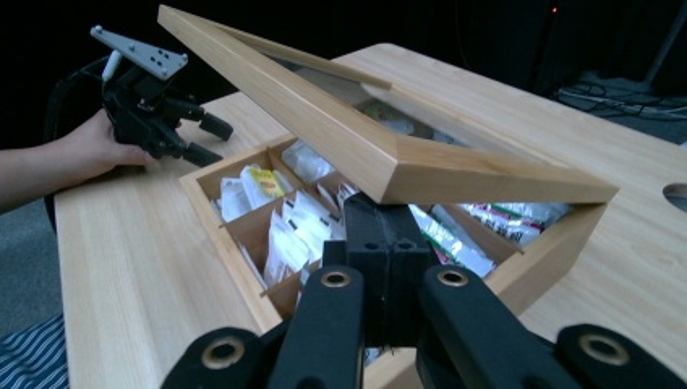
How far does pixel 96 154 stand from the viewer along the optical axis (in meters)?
0.389

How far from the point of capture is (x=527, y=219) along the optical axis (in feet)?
0.753

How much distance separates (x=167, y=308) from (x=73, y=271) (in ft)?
0.377

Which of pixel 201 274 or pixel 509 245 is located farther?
pixel 201 274

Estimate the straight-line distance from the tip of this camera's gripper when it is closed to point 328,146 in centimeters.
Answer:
2.6

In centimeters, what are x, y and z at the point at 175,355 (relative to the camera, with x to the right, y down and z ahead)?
(-12.2, 11.8, 25.6)

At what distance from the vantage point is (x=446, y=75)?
1.866 ft

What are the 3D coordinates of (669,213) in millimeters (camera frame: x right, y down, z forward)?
(299, 17, 320)

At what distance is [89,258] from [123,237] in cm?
3.3

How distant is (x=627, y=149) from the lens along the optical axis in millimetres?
393

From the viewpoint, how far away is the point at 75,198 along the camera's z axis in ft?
1.331

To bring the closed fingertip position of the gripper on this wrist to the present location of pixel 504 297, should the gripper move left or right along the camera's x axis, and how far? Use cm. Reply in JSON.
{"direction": "right", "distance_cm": 8.5}

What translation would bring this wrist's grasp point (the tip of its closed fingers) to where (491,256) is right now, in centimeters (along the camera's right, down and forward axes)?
(8.8, 3.4, 11.7)

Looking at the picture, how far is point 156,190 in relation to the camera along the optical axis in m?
0.405

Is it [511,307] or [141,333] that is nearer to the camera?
[511,307]

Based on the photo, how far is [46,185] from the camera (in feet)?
1.288

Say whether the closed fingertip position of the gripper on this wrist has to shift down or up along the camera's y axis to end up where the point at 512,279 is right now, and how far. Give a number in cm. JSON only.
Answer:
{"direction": "down", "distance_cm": 4.2}

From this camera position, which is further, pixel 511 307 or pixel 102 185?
pixel 102 185

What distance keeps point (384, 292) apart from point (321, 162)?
0.746ft

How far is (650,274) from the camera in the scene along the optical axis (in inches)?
10.82

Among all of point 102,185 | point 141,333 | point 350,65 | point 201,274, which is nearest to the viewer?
point 141,333

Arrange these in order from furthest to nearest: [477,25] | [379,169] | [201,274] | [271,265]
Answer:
[477,25]
[201,274]
[271,265]
[379,169]

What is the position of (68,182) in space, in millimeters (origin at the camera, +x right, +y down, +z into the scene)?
(-317, -14, 405)

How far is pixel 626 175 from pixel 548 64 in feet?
5.217

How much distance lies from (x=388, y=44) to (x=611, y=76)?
200.1cm

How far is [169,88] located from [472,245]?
0.390 m

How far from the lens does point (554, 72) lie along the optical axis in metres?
1.759
